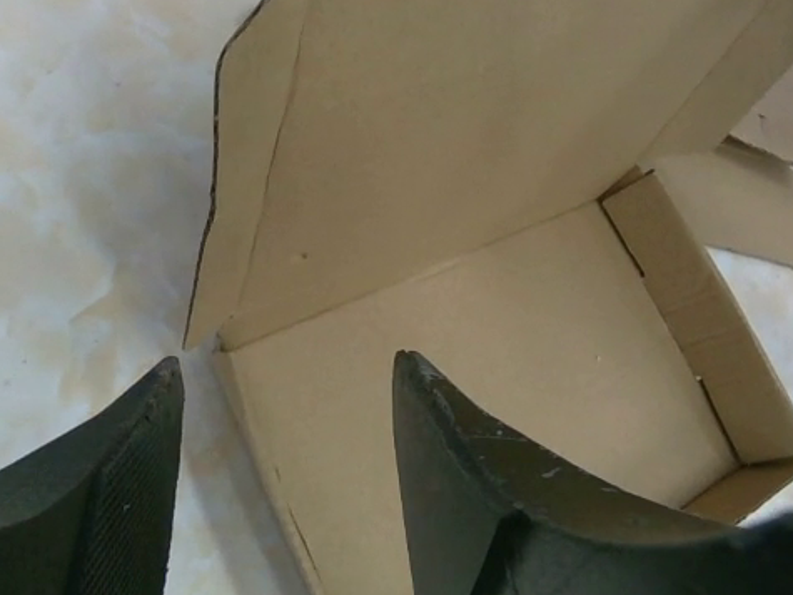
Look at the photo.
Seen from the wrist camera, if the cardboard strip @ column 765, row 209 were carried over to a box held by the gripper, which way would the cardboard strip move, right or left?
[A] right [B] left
B
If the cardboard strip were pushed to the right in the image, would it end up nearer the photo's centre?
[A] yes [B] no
B
